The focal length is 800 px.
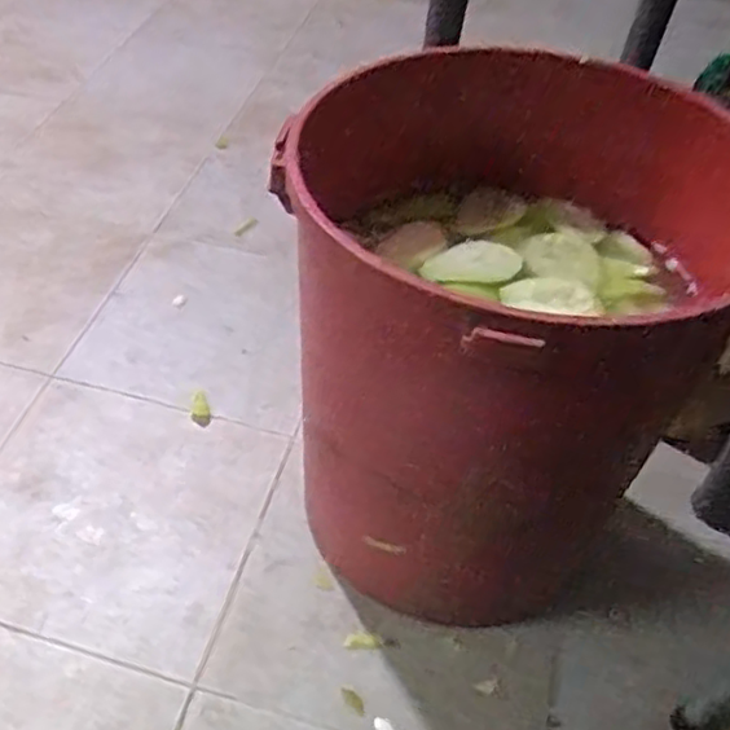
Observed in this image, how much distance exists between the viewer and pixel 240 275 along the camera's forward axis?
1358mm

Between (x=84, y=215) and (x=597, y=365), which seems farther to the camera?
(x=84, y=215)

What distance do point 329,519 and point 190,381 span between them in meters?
0.372

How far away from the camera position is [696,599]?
3.453 ft

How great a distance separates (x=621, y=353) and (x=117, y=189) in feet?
4.238

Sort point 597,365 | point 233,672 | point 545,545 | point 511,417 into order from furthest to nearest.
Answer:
1. point 233,672
2. point 545,545
3. point 511,417
4. point 597,365

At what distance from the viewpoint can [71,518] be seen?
40.03 inches

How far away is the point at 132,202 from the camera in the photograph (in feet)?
5.184

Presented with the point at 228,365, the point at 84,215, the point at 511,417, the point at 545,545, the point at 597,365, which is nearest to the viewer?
the point at 597,365

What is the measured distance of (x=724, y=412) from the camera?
3.777ft

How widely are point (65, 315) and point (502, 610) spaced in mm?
843

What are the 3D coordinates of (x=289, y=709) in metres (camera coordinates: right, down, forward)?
(-0.086, 0.391, 0.884)

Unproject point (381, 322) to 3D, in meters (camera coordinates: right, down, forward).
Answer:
(0.012, -0.033, 0.647)

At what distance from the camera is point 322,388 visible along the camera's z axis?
0.795 metres

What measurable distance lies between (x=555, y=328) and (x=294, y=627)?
1.782 ft

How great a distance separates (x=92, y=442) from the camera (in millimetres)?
1117

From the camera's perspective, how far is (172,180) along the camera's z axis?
1629 mm

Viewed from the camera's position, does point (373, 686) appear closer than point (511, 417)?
No

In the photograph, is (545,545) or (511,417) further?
(545,545)

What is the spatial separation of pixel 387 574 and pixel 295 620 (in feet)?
0.433

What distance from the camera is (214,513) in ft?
3.419

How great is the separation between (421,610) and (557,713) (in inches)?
7.55

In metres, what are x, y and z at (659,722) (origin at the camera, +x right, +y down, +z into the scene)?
(0.335, 0.410, 0.933)
